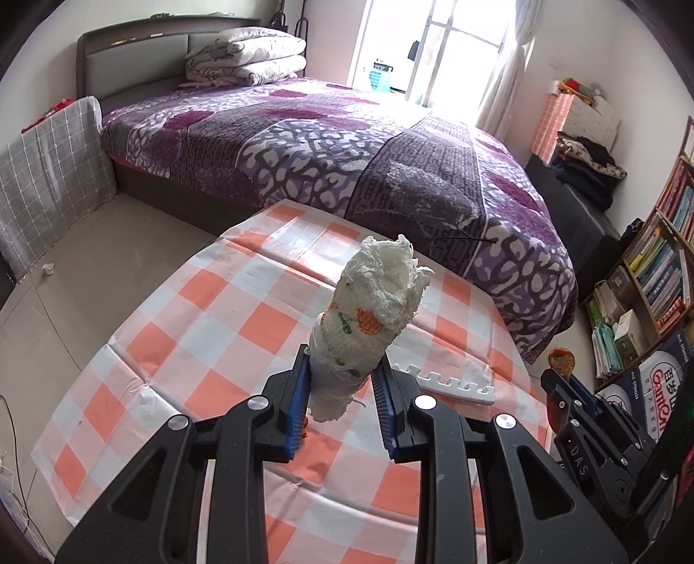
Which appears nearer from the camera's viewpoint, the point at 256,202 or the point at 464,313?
the point at 464,313

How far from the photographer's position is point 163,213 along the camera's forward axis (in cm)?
80.6

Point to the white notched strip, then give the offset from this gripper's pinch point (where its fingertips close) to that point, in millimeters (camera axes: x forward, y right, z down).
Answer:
(456, 386), offset (160, 140, 87)

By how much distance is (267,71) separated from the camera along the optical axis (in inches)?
43.86

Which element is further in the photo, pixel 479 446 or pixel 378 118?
pixel 378 118

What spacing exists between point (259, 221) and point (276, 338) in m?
0.232

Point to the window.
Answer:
[451, 48]

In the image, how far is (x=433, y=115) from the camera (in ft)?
4.037

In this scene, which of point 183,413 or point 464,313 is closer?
point 183,413

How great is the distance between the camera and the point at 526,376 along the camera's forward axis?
36.2 centimetres

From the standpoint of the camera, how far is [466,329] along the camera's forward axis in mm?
373

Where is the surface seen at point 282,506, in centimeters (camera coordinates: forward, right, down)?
(19.2, -5.8, 21.4)

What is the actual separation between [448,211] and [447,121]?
1.132 m

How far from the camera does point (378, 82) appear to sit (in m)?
3.227

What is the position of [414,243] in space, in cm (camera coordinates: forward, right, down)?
(48.8, 13.8, -8.4)

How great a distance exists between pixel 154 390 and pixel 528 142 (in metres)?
2.666

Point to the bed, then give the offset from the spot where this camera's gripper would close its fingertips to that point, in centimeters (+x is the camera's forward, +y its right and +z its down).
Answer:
[330, 143], offset (40.3, -2.6, -35.4)

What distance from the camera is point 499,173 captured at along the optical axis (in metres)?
0.703

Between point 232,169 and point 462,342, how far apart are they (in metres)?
0.589

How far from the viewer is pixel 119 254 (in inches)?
25.63
